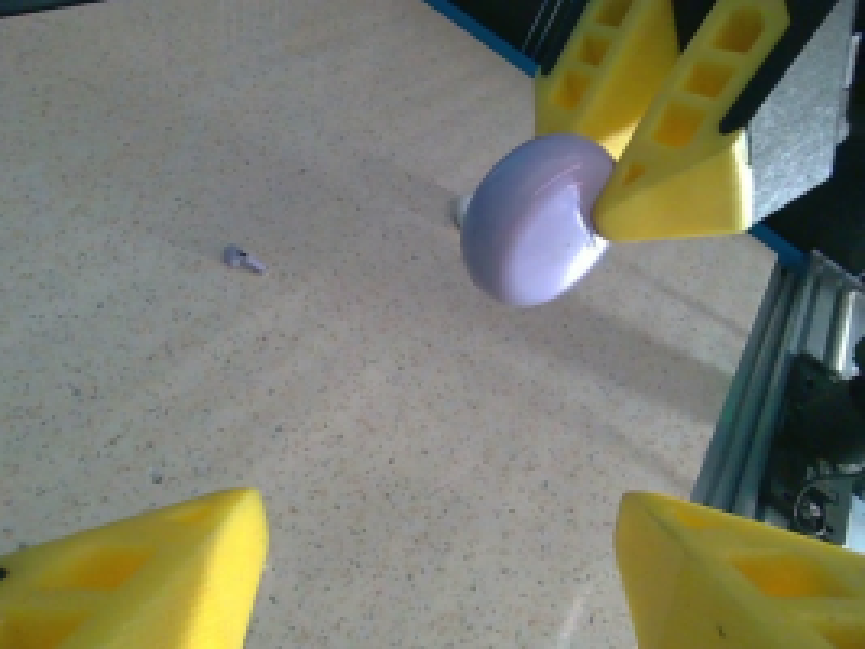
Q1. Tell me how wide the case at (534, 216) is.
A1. 3.3 centimeters

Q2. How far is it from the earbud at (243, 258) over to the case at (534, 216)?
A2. 30.5 centimeters

